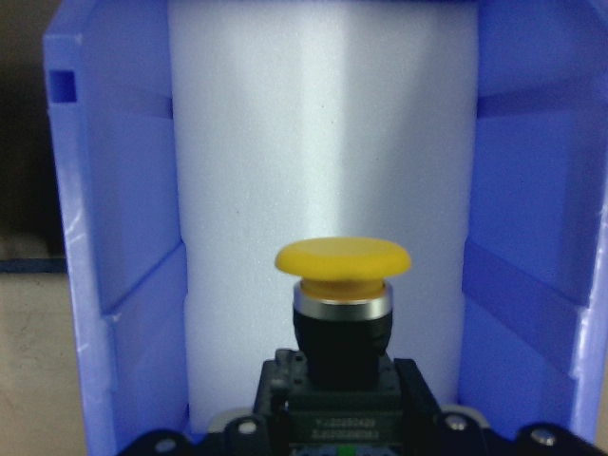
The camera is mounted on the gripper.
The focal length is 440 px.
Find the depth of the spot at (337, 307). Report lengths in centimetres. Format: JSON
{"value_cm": 12.3}
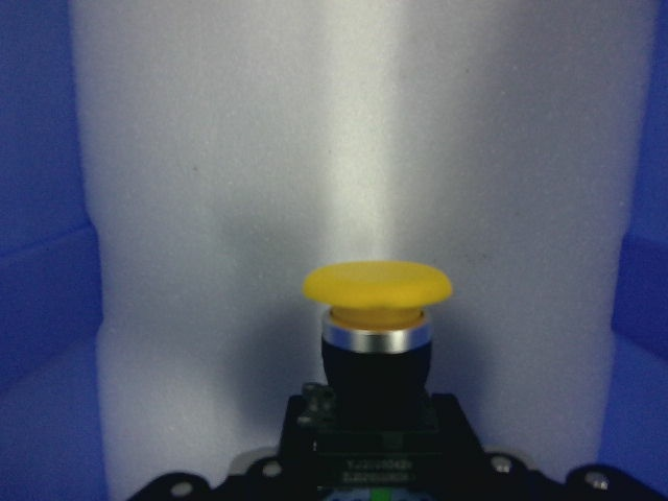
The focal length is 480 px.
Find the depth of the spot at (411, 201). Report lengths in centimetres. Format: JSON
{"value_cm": 15.4}
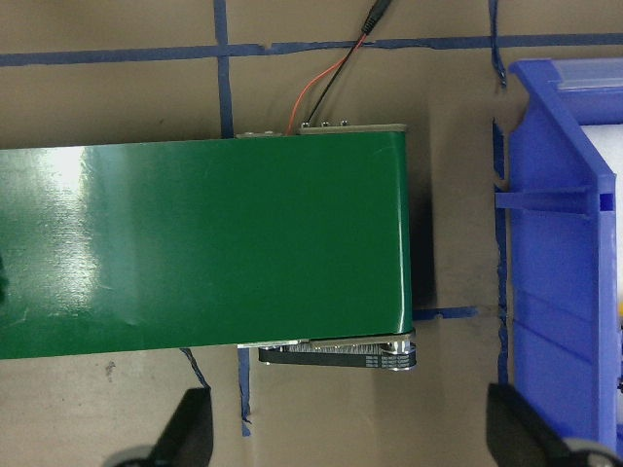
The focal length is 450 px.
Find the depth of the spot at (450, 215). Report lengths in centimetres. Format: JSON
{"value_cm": 40.4}
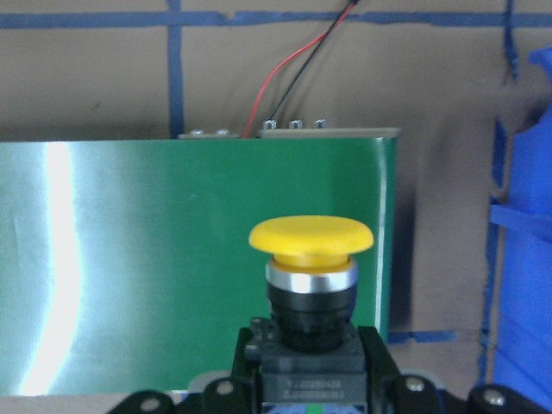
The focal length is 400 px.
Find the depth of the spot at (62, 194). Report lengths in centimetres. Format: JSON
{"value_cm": 22.4}
